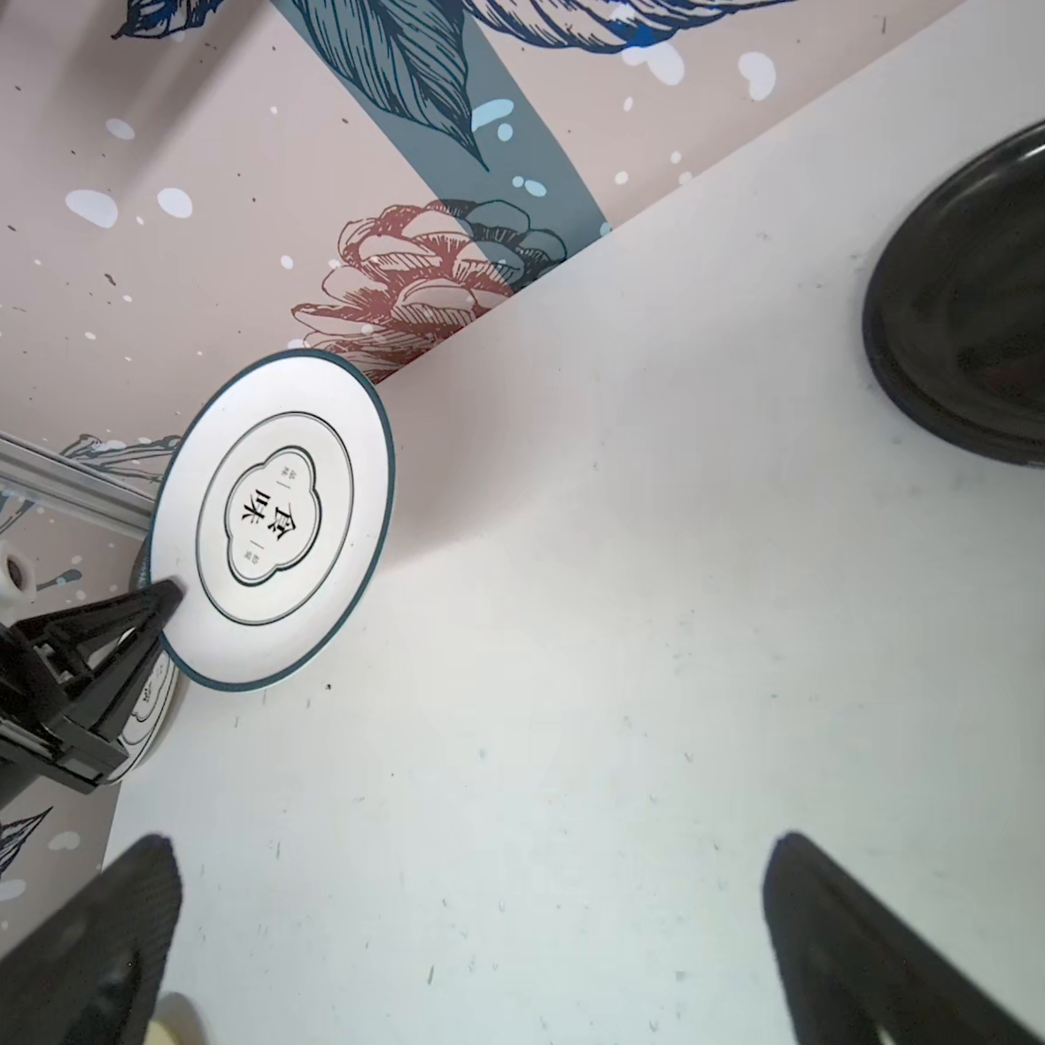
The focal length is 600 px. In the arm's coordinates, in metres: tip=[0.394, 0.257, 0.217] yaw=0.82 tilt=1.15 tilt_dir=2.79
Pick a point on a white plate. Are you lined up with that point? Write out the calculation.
White plate: pixel (272, 514)
Where the gripper would land if it went straight down: (813, 881)
Error right in the picture ≈ -0.200 m
Error up in the picture ≈ 0.170 m
Picture right, in the arm's axes = (cos(yaw), sin(yaw)) = (cos(0.82), sin(0.82)) = (0.682, 0.731)
Picture up, in the arm's axes = (-sin(yaw), cos(yaw)) = (-0.731, 0.682)
Move = error right × picture right + error up × picture up = -0.200 × (0.682, 0.731) + 0.170 × (-0.731, 0.682) = (-0.261, -0.030) m
Goal = tip + move = (0.394, 0.257) + (-0.261, -0.030) = (0.133, 0.227) m
Length of the move = √((-0.261)² + (-0.030)²) = 0.263 m
Lined up (within 0.02 m)? 0.263 ≥ 0.02, so no
